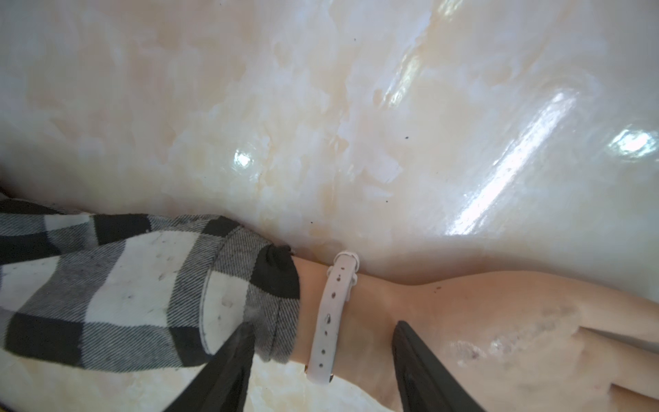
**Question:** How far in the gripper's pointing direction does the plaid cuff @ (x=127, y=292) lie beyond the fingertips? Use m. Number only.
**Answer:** 0.014

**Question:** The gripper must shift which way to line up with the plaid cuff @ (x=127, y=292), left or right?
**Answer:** left

